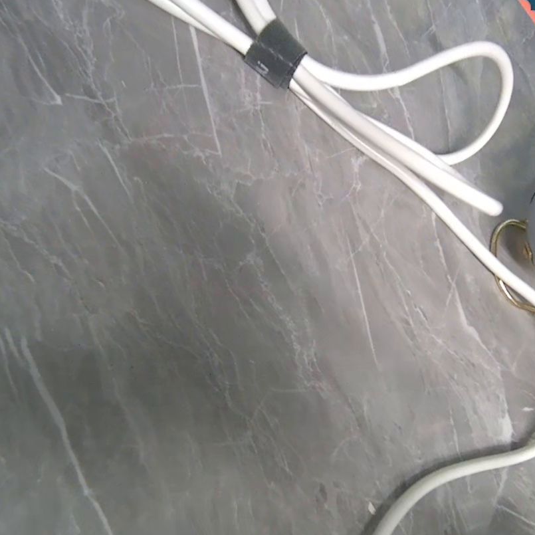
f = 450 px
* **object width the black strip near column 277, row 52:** 0.9in
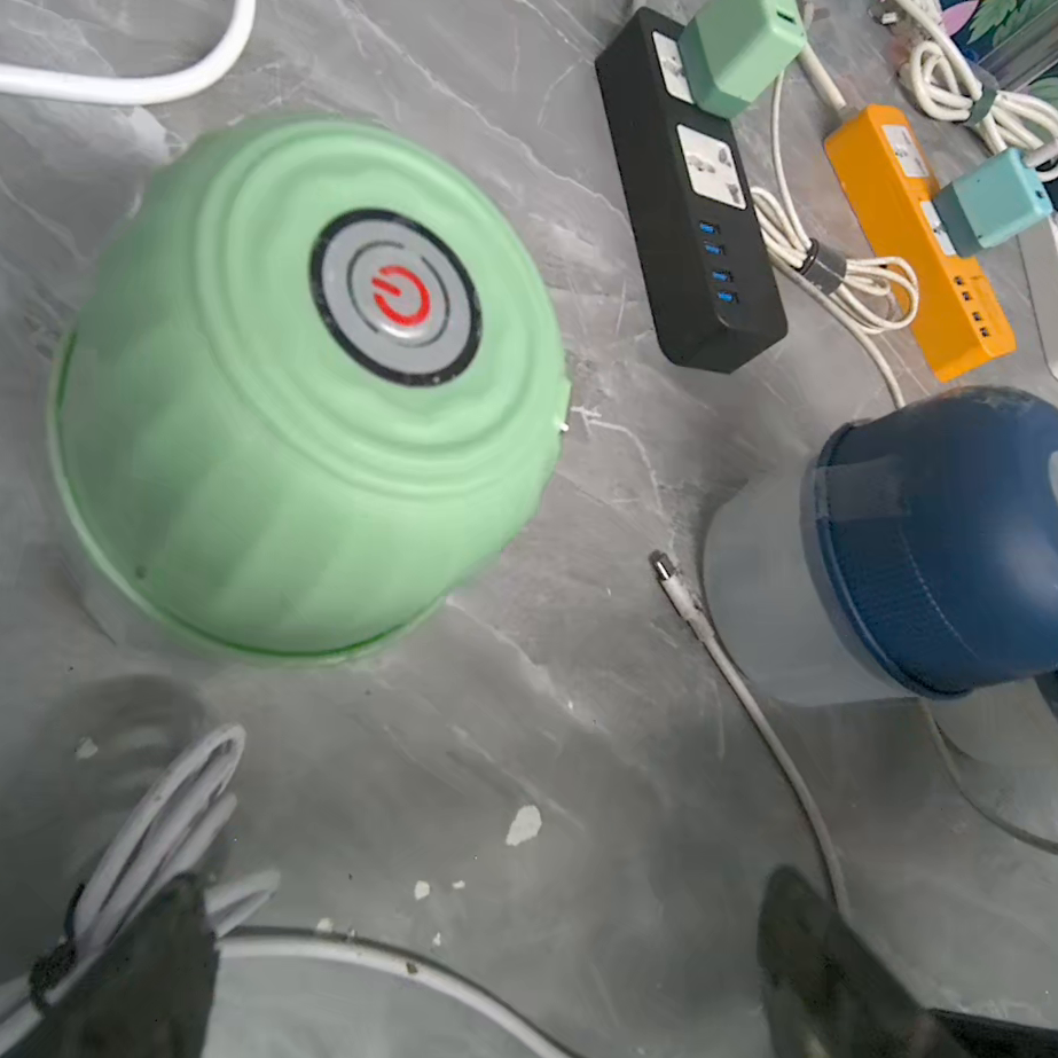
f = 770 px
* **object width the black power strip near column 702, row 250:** 2.1in
